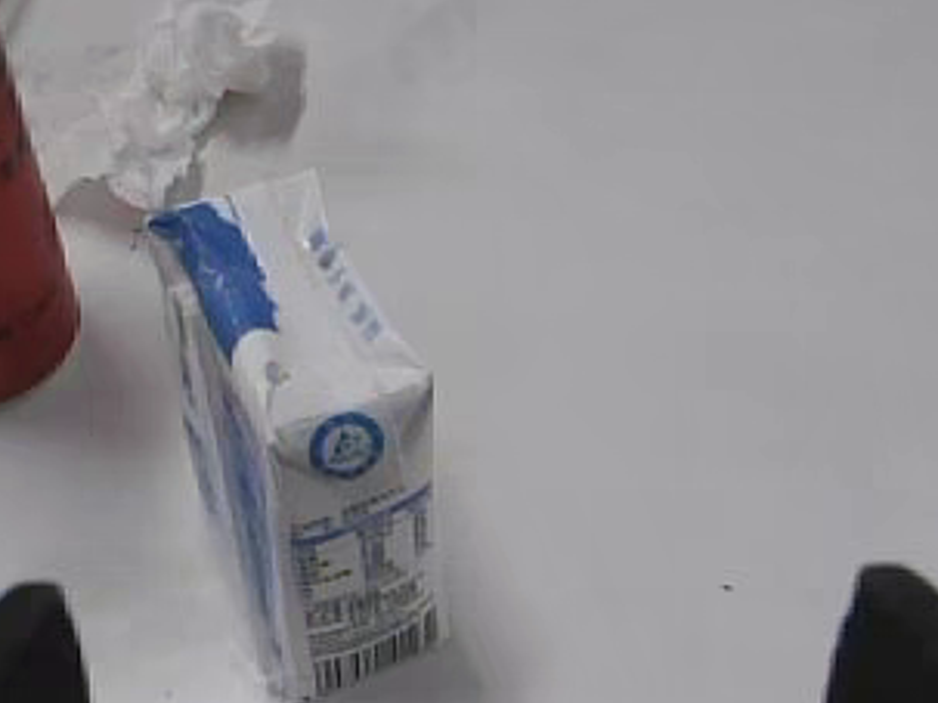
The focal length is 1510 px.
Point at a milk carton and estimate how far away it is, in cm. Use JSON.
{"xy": [308, 407], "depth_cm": 27.4}
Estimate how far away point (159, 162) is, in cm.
44.1
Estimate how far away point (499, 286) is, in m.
0.431
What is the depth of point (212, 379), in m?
0.298
